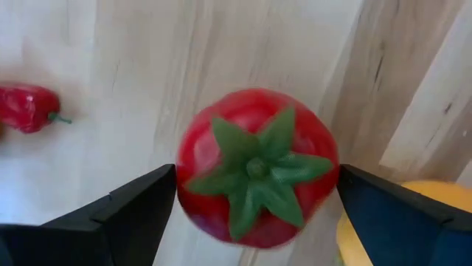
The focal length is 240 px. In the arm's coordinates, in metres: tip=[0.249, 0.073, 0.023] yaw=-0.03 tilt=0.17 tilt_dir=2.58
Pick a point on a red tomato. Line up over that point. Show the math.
Red tomato: at (257, 168)
Where the gripper would land: (259, 176)
Error right in the image ≈ 0.001 m
Error up in the image ≈ 0.018 m
Image right, in the arm's axes = (cos(yaw), sin(yaw)) = (cos(-0.03), sin(-0.03)) = (1.000, -0.030)
Image up, in the arm's axes = (-sin(yaw), cos(yaw)) = (0.030, 1.000)
Move = error right * image right + error up * image up = 0.001 * (1.000, -0.030) + 0.018 * (0.030, 1.000) = (0.002, 0.018) m
Target = tip + move = (0.249, 0.073) + (0.002, 0.018) = (0.251, 0.091) m
Length of the move = sqrt(0.002^2 + 0.018^2) = 0.018 m
Lined up to begin with (within 0.02 m)? 0.018 < 0.02, so yes
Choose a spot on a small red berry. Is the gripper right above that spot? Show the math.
Small red berry: at (27, 107)
Where the gripper would land: (259, 176)
Error right in the image ≈ -0.127 m
Error up in the image ≈ 0.029 m
Image right, in the arm's axes = (cos(yaw), sin(yaw)) = (cos(-0.03), sin(-0.03)) = (1.000, -0.030)
Image up, in the arm's axes = (-sin(yaw), cos(yaw)) = (0.030, 1.000)
Move = error right * image right + error up * image up = -0.127 * (1.000, -0.030) + 0.029 * (0.030, 1.000) = (-0.126, 0.033) m
Target = tip + move = (0.249, 0.073) + (-0.126, 0.033) = (0.123, 0.106) m
Length of the move = sqrt((-0.126)^2 + 0.033^2) = 0.130 m
Lined up (within 0.02 m)? 0.130 >= 0.02, so no
